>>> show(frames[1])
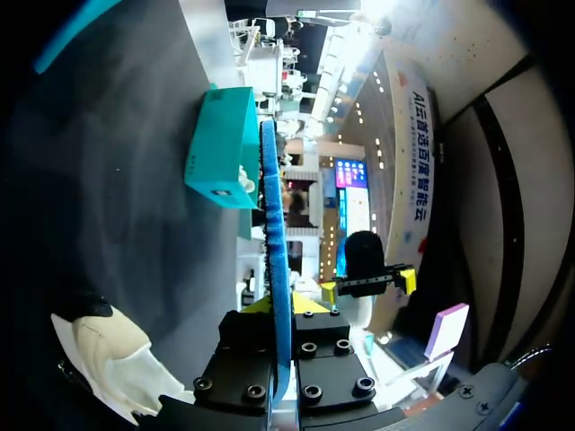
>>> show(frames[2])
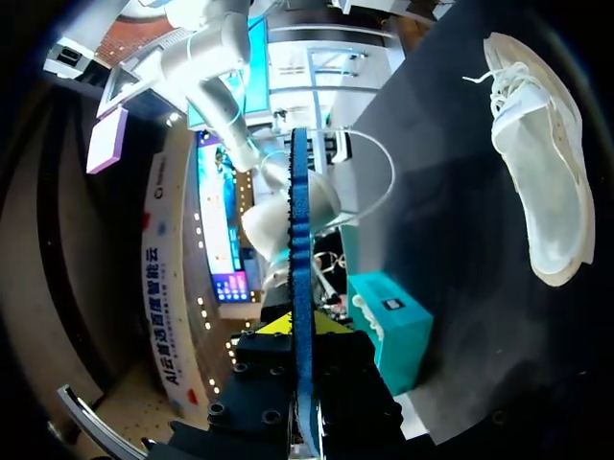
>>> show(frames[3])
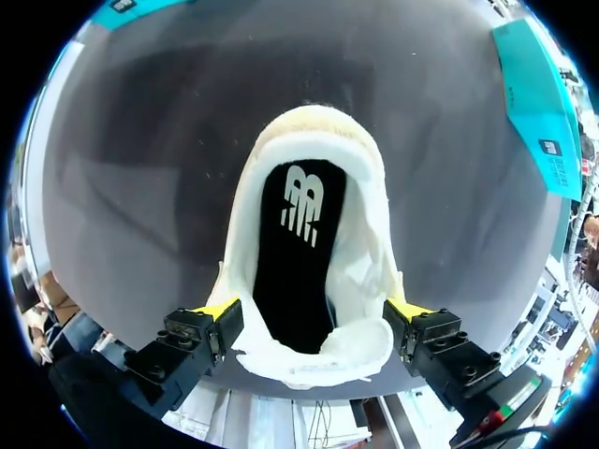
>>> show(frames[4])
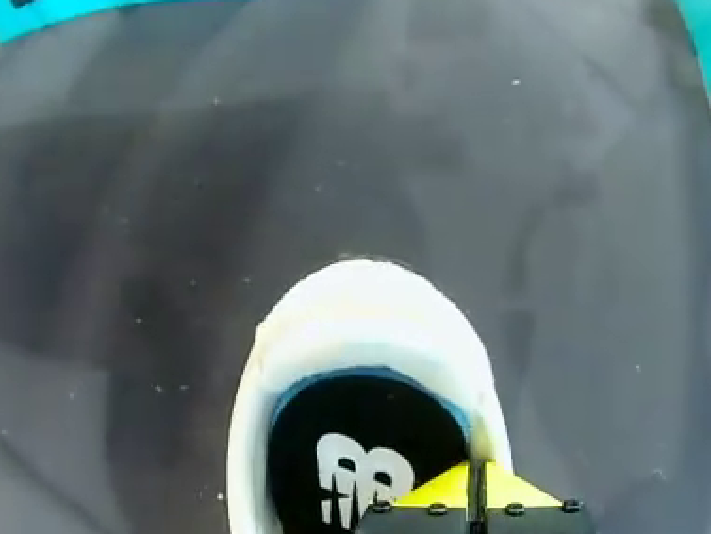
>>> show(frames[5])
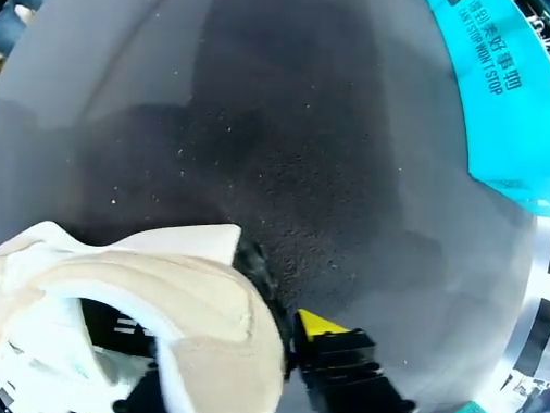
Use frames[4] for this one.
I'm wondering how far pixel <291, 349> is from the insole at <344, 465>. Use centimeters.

3.6 centimeters.

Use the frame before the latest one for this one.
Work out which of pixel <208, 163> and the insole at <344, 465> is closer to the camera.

The insole at <344, 465>.

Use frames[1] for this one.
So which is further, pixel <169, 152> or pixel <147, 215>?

Pixel <169, 152>.

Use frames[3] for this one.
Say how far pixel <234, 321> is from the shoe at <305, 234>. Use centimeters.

8.2 centimeters.

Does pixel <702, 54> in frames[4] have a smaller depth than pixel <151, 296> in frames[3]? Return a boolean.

False

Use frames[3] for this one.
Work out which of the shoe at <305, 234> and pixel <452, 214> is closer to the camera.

The shoe at <305, 234>.

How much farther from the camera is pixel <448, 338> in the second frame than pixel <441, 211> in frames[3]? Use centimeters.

11.8 centimeters.

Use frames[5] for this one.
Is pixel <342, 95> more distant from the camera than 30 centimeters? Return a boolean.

False

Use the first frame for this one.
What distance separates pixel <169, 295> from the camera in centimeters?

33.1 centimeters.

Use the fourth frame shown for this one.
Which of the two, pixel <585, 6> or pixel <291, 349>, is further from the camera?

Pixel <585, 6>.

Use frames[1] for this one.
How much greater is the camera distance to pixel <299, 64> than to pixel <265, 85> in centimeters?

312.7 centimeters.

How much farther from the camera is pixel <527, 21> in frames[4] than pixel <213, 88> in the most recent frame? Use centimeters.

10.6 centimeters.

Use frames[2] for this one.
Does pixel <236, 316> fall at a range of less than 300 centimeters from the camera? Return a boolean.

False

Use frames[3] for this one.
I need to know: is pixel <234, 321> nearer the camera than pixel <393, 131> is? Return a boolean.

True

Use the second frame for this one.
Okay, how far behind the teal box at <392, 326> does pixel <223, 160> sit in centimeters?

522.6 centimeters.

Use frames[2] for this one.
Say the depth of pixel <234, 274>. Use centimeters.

626.9 centimeters.

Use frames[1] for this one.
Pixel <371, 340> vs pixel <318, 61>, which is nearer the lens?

Pixel <371, 340>.

